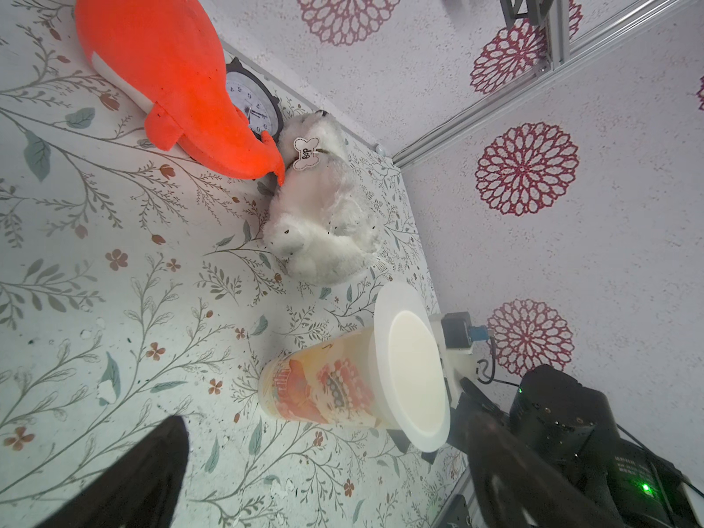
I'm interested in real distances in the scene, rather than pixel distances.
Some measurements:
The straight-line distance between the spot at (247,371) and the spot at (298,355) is 0.060 m.
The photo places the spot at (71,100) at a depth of 0.240 m.
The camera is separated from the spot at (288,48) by 0.496 m.
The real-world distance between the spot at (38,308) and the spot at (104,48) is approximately 0.191 m.
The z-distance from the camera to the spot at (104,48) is 0.218 m.
